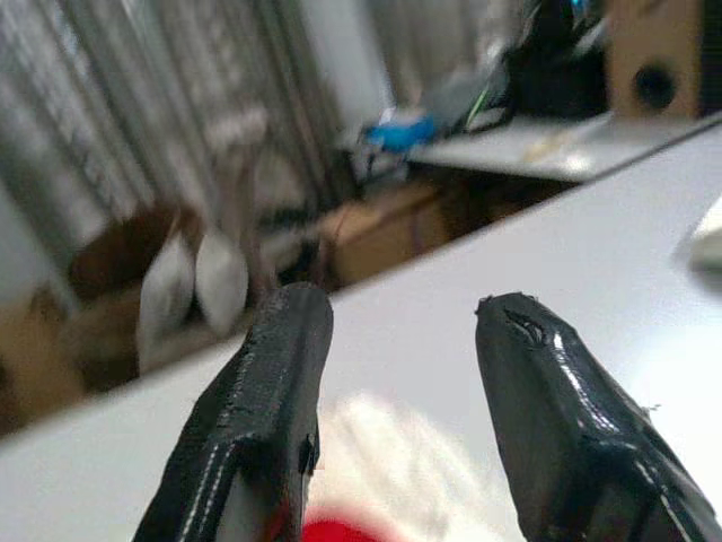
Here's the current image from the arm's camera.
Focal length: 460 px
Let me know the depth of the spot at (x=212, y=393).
2.6 inches
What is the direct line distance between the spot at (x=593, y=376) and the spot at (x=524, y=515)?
1.1 inches
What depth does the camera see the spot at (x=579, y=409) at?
2.5 inches
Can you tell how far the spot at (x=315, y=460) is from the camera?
3.4 inches
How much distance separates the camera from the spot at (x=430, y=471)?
13.2 inches
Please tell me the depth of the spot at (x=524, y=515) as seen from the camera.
3.0 inches
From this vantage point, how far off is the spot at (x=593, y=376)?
2.7 inches
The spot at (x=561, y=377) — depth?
2.7 inches
